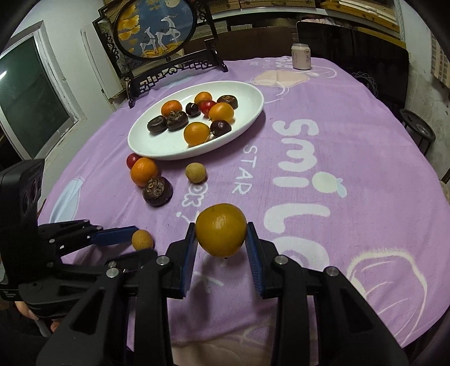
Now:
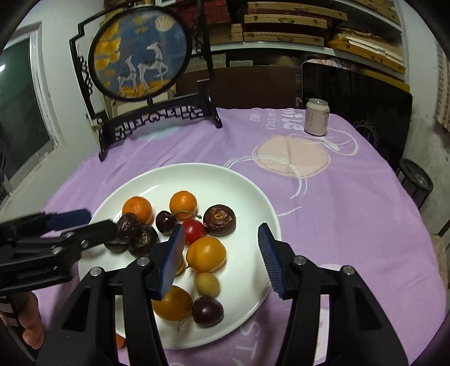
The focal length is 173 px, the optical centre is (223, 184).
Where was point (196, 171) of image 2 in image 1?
[210, 86]
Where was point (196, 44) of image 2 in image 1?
[200, 13]
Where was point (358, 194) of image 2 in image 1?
[329, 94]
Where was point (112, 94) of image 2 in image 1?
[137, 56]
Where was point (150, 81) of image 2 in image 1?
[166, 43]
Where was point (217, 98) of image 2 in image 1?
[223, 59]
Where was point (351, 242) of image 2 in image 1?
[321, 112]
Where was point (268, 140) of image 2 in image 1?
[262, 73]
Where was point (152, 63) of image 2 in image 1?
[167, 30]
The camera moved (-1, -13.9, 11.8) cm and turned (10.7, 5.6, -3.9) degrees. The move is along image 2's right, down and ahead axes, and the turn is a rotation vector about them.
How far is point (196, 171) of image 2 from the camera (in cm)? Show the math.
Match in image 1: (210, 86)
Lens distortion: too large to triangulate
Estimated depth ≈ 26.9 cm
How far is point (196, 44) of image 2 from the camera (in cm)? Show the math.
Match in image 1: (200, 13)
Lens distortion: too large to triangulate
Estimated depth ≈ 36.7 cm
